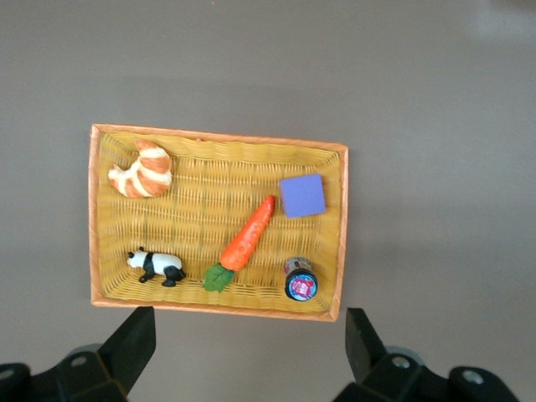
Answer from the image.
To fit around the basket, the fingers should spread 28cm.
Tip to tip, the basket measures about 40cm.
